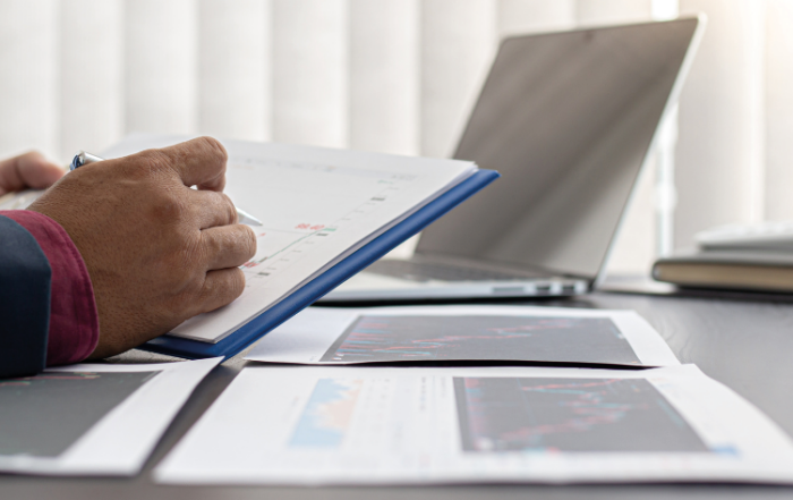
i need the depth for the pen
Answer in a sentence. It's about 20.6 in away.
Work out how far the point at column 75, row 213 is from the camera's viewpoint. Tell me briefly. Approximately 18.8 in.
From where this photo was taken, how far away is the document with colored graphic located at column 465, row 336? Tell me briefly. About 21.4 in.
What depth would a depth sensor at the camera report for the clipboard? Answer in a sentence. The camera is 20.0 in from the clipboard.
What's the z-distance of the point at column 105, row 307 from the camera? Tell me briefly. About 18.8 in from the camera.
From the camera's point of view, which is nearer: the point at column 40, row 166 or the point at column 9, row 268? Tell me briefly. Going with the point at column 9, row 268.
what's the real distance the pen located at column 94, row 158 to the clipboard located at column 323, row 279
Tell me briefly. roughly 6.0 in
